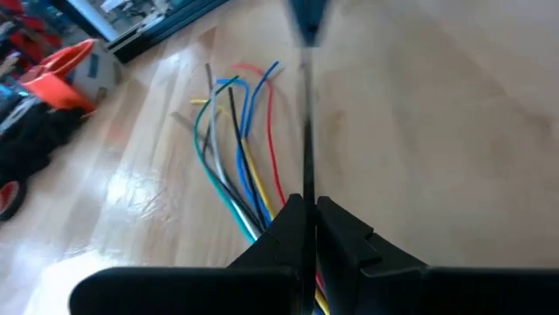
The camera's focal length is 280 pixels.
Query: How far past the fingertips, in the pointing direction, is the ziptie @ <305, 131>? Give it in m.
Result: Close to 0.06 m.
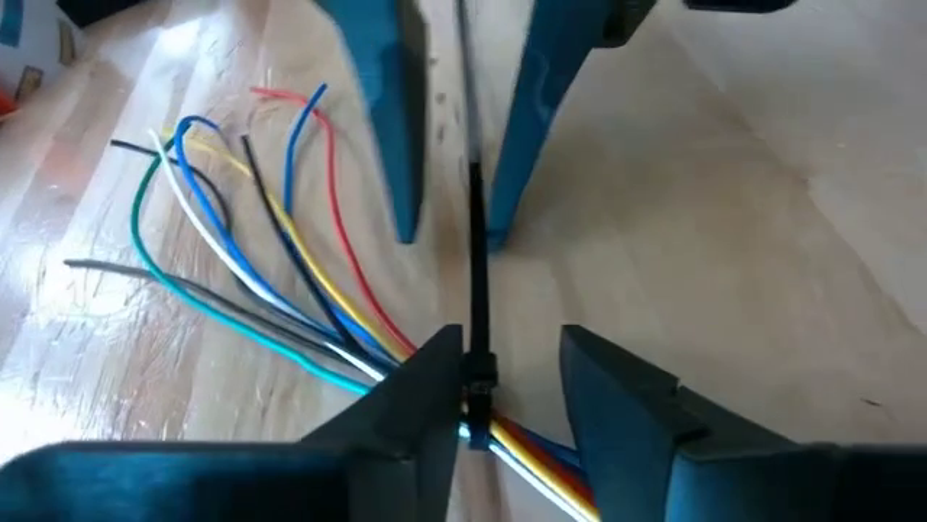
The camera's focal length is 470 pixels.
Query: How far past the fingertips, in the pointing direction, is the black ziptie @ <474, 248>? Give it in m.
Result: Close to 0.03 m.
